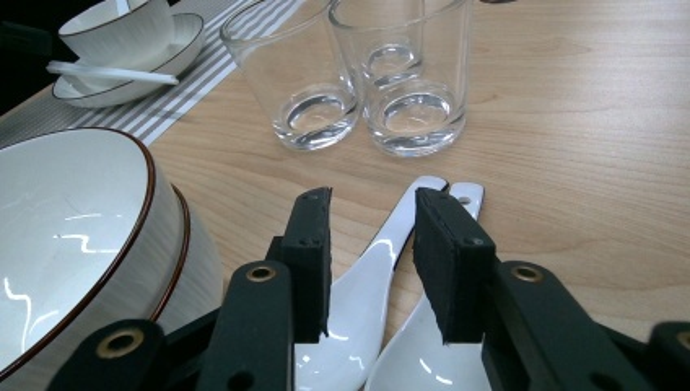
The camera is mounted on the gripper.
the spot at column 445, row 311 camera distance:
7.9 centimetres
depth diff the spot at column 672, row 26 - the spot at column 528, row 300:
17.4 centimetres
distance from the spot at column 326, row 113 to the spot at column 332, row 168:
3.6 centimetres
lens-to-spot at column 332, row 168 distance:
23.2 centimetres
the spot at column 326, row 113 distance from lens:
23.1 centimetres
